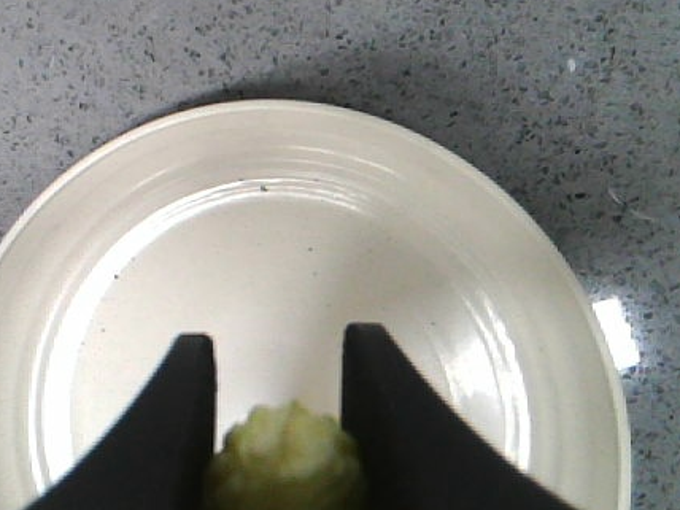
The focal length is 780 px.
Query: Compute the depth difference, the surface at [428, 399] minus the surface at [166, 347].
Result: -15.8 cm
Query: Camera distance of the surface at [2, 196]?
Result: 26.4 cm
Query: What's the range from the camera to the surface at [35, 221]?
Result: 23.7 cm
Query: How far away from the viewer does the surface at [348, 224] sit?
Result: 24.5 cm
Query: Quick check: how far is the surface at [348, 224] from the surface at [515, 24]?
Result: 8.2 cm
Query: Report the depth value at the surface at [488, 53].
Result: 24.8 cm
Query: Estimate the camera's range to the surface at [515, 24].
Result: 24.7 cm
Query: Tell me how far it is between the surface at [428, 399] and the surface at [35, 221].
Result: 17.6 cm
